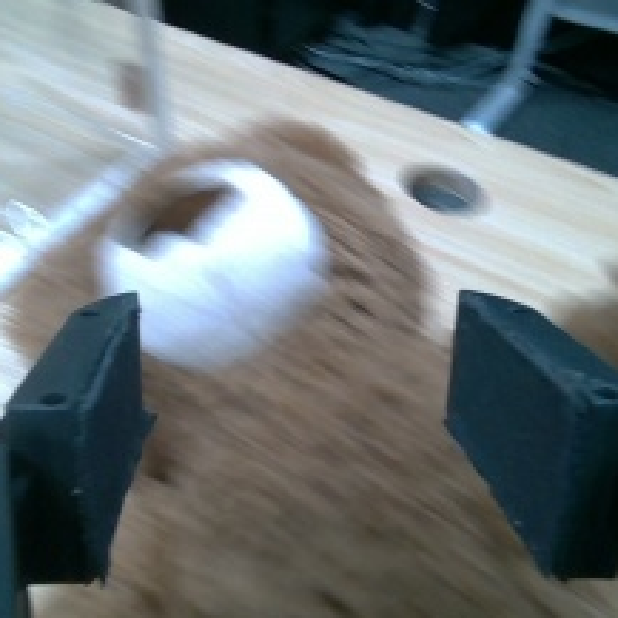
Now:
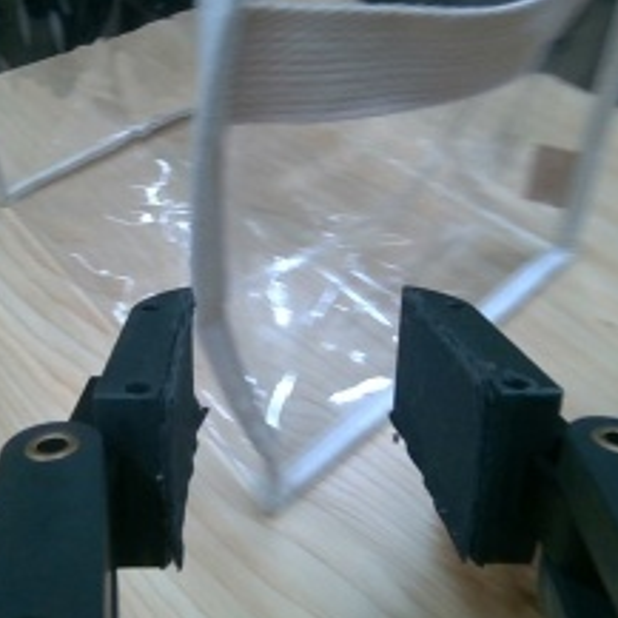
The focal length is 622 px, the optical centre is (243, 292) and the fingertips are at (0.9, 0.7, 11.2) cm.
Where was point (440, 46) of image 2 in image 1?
out of view
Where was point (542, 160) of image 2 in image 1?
[122, 74]
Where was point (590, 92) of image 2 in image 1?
[132, 13]
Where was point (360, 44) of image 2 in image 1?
out of view
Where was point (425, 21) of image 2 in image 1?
out of view
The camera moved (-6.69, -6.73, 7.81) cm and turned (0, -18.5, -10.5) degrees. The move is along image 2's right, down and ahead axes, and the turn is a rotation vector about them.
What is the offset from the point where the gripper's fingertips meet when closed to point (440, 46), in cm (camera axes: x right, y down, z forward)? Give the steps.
Match in image 1: out of view, so can't triangulate
Depth by eye ≈ 13.0 cm
Right of the camera = (x - centre x) · depth / focal length = (440 - 243) · 13.0 / 622 = 4.1 cm
Down from the camera = (y - centre y) · depth / focal length = (46 - 292) · 13.0 / 622 = -5.1 cm
From the fingertips = (right, down, depth) - fingertips = (4.1, -5.1, 13.0) - (0.9, 0.7, 11.2) = (3.2, -5.8, 1.8) cm
Between the fingers? no
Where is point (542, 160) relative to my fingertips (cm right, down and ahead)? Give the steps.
Match in image 1: (122, 74)
Lens distortion: small
Without the rotation = (122, 74) rotated by (0, 18.5, 10.5) degrees = (366, 74)
Parallax in x = 366 - 542 = -176 px
Pixels from centre = 366 - 243 = 123 px
Depth = (focal length · move right - pixels from centre · move ahead) / parallax = (622 · (-6.69) - 123 · 7.81) / (-176) = (-4161.18 - 960.63) / (-176) = -5121.81 / (-176) = 29.1 cm
Right of the camera = (x - centre x) · depth / focal length = (542 - 243) · 29.1 / 622 = 14.0 cm
Down from the camera = (y - centre y) · depth / focal length = (160 - 292) · 29.1 / 622 = -6.2 cm
From the fingertips = (right, down, depth) - fingertips = (14.0, -6.2, 29.1) - (0.9, 0.7, 11.2) = (13.1, -6.9, 17.9) cm
Between the fingers? no
